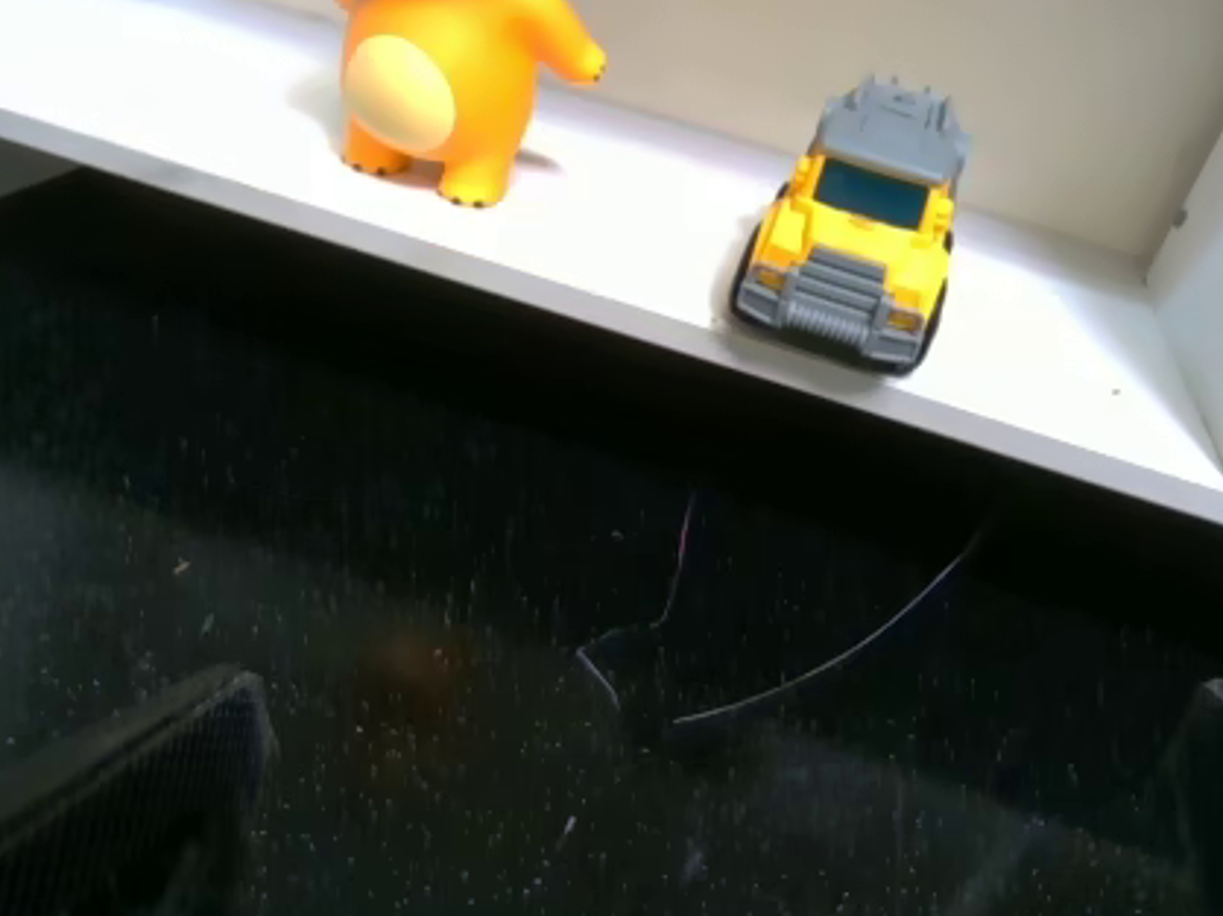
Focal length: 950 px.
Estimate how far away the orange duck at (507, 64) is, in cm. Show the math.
Physical size ~ 8.7 cm
Edges: (343, 64), (607, 64)
Size in pixels = 607 - 343 = 264 px
Distance = focal length * physical size / size in pixels = 950 * 8.7 / 264 = 31.3 cm
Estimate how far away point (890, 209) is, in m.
0.28
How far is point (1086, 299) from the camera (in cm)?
38.9
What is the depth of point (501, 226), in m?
0.33
